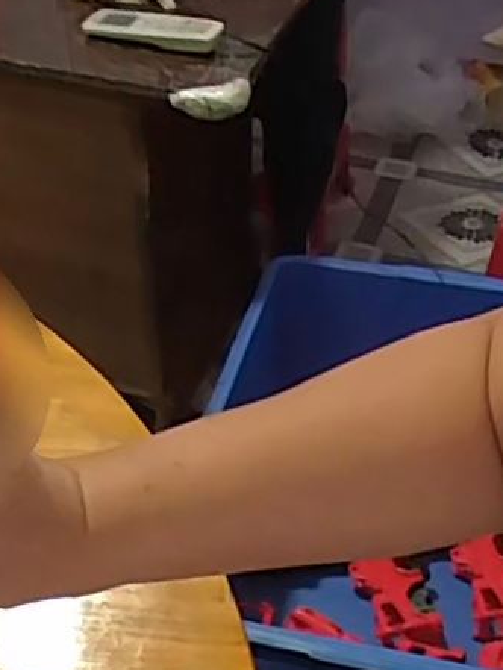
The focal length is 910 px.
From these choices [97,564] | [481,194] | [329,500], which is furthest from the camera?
[481,194]

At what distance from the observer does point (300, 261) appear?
50.13 inches

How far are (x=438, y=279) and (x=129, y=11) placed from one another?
0.524 meters

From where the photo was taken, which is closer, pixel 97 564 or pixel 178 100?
pixel 97 564

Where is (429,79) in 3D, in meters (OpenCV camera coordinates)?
(0.441, -0.625, 2.319)

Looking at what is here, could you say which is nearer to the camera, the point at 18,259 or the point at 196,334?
the point at 18,259

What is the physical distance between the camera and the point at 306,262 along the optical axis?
1273 mm

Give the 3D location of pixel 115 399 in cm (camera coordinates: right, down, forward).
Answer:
(-8.4, 4.0, 56.4)

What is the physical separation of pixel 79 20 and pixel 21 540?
1.045 m

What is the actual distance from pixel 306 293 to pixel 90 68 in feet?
1.262

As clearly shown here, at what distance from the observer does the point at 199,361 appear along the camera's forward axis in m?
1.634

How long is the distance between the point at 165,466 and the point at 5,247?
1130mm

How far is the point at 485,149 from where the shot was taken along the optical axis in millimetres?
2396

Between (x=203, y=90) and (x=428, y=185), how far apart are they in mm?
1305

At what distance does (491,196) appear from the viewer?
87.90 inches

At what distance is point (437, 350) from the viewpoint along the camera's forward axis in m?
0.365

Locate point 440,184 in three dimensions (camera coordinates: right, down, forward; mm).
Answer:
(463, -365, 2271)

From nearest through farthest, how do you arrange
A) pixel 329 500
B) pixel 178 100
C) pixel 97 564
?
pixel 97 564 < pixel 329 500 < pixel 178 100

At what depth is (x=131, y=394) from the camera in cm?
149.1

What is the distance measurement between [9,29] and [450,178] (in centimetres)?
144.2

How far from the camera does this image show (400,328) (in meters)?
1.231

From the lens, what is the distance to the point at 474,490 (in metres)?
0.344

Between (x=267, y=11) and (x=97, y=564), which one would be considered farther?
(x=267, y=11)
